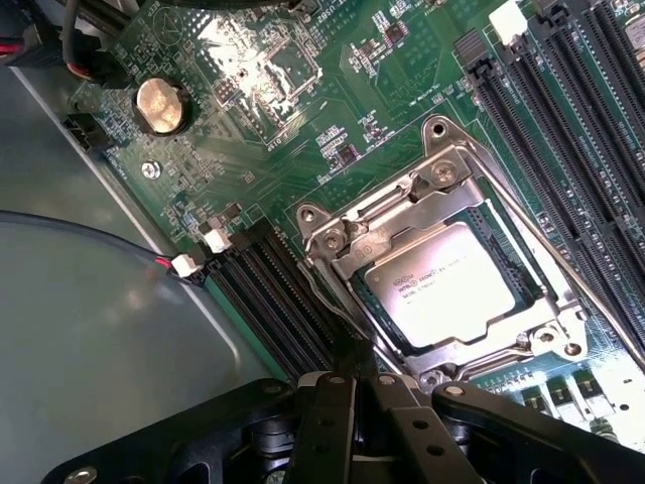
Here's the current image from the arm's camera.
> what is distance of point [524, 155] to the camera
The camera is 0.124m from point [524, 155].
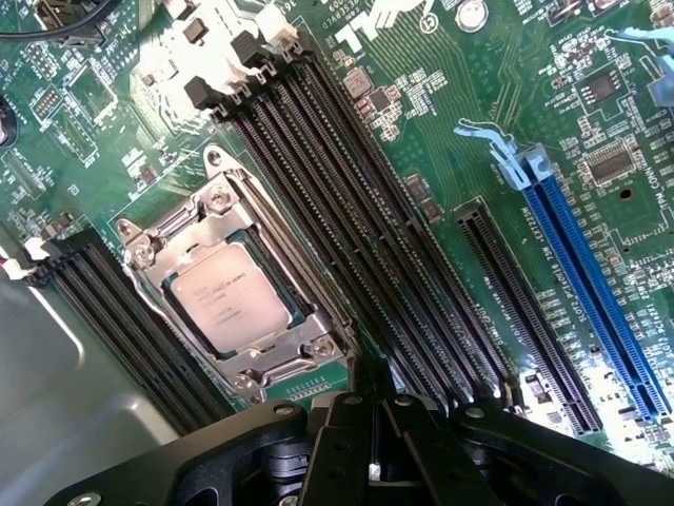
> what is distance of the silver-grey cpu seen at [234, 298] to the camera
The camera is 0.163m from the silver-grey cpu seen at [234, 298].
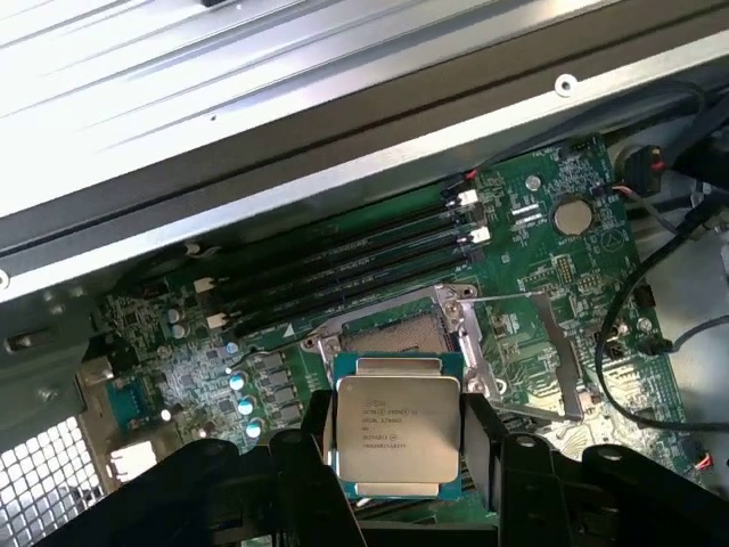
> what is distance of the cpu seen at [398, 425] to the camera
The camera is 0.136m from the cpu seen at [398, 425].
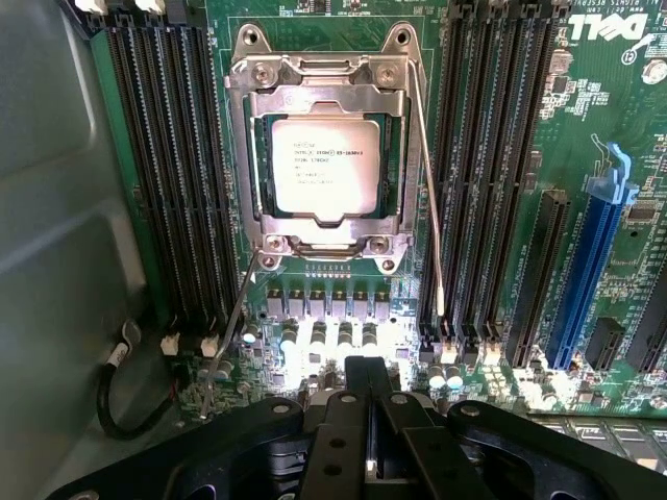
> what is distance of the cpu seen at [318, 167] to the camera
The camera is 0.166m from the cpu seen at [318, 167].
